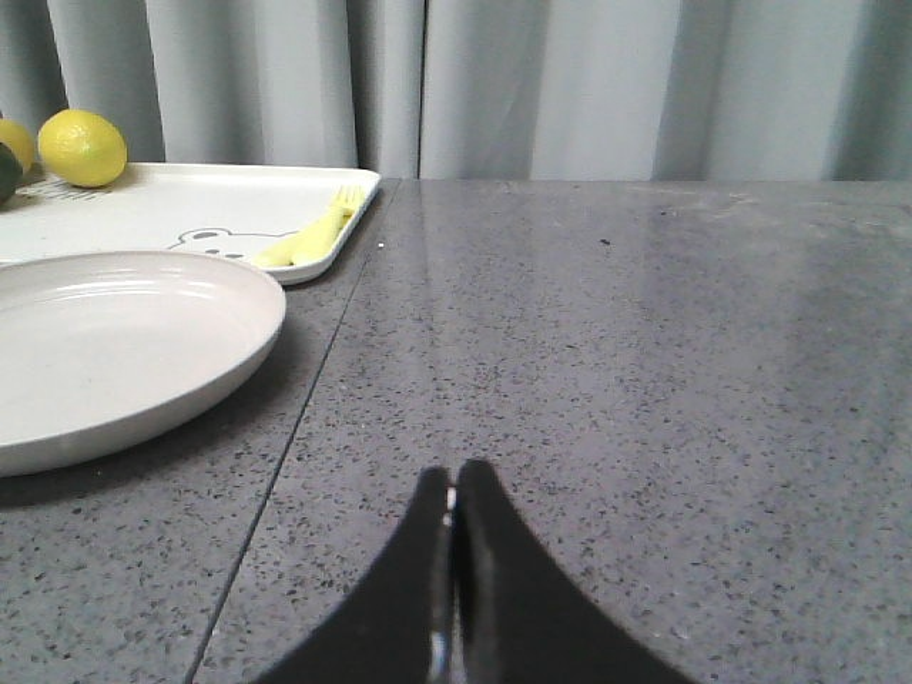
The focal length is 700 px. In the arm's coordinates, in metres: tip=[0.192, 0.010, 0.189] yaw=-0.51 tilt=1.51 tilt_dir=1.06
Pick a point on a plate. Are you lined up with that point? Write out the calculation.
Plate: at (121, 342)
Where the gripper would land if it went straight down: below the image
Gap right in the image ≈ -0.174 m
Gap up in the image ≈ 0.226 m
Image right, in the arm's axes = (cos(yaw), sin(yaw)) = (cos(-0.51), sin(-0.51)) = (0.873, -0.488)
Image up, in the arm's axes = (-sin(yaw), cos(yaw)) = (0.488, 0.873)
Move = gap right × image right + gap up × image up = -0.174 × (0.873, -0.488) + 0.226 × (0.488, 0.873) = (-0.042, 0.282) m
Target = tip + move = (0.192, 0.010) + (-0.042, 0.282) = (0.150, 0.292) m
Length of the move = √((-0.042)² + 0.282²) = 0.285 m
Lined up (within 0.02 m)? 0.285 ≥ 0.02, so no
